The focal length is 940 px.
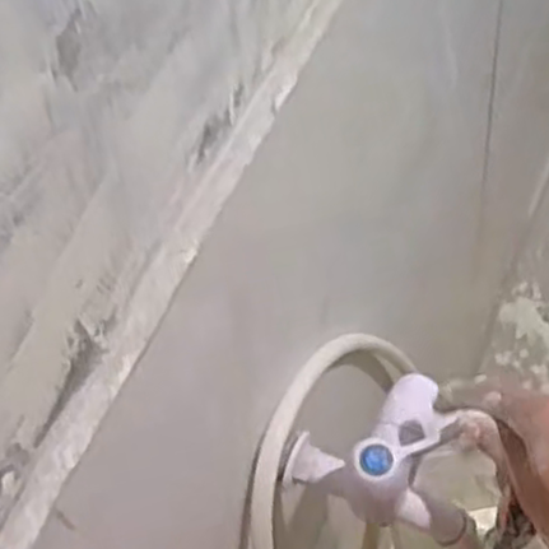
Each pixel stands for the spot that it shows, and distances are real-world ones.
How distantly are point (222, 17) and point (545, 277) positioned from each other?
1211 mm

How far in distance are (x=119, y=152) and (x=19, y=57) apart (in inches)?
2.70

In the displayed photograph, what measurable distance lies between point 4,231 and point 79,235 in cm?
4.4

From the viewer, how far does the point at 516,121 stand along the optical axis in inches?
59.80

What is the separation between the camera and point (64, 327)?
358mm

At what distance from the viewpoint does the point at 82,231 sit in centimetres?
35.3

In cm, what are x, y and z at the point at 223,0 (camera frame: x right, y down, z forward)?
(-2.0, -11.3, 40.5)

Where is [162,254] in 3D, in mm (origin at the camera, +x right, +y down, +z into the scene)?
(-47, -8, 411)

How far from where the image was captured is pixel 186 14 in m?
0.38

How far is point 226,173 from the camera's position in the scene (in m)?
0.44

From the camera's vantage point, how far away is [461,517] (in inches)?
22.27

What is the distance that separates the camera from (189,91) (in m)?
0.40

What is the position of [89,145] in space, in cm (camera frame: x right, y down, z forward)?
(-6.4, -4.4, 34.2)

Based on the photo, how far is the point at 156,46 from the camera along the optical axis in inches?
14.39

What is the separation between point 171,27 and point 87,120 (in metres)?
0.06

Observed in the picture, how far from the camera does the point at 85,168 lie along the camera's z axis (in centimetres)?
34.5
